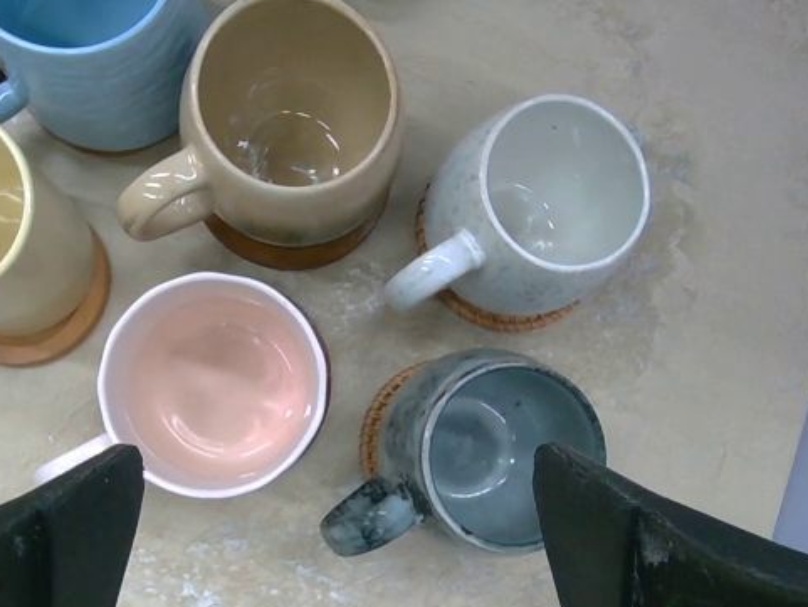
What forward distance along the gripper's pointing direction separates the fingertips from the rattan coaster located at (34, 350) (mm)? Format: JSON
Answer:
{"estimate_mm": 143}
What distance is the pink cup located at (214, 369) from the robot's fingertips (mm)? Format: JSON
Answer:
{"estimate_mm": 203}
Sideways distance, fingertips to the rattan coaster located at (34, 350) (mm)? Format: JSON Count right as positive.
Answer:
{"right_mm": -156}
